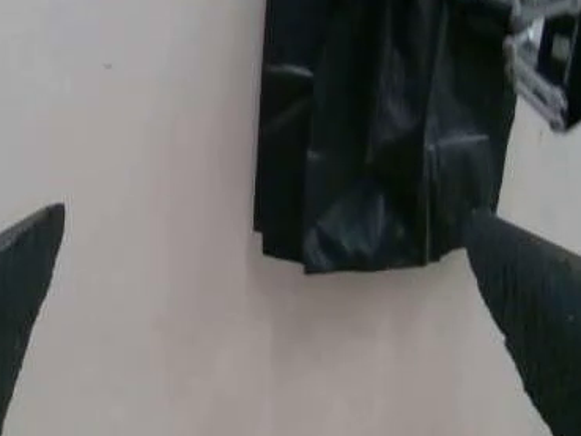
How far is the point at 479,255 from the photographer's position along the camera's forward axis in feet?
0.41

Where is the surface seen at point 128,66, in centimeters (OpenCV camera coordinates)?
(-16.2, -11.4, 49.4)

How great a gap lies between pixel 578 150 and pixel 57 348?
25.53 inches

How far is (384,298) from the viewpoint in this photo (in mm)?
654

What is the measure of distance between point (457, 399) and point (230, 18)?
19.56 inches

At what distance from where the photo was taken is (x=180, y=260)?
22.26 inches

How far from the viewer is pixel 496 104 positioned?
581 millimetres

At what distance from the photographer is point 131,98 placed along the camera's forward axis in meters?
0.50

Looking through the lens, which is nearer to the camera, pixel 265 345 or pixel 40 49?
pixel 40 49

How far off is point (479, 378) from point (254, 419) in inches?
12.38

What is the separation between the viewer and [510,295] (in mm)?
112

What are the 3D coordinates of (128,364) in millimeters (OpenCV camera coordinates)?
(-192, 131, 583)

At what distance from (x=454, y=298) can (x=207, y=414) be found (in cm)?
33.5

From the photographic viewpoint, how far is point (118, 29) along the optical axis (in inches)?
18.96

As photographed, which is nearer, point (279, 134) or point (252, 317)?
point (279, 134)

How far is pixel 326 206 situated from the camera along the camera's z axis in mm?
514

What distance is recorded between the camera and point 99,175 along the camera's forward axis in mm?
515

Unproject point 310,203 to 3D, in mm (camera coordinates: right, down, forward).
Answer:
(19, -10, 508)

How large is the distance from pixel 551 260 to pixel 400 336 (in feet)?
1.94

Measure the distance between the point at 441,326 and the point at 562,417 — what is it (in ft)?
2.01
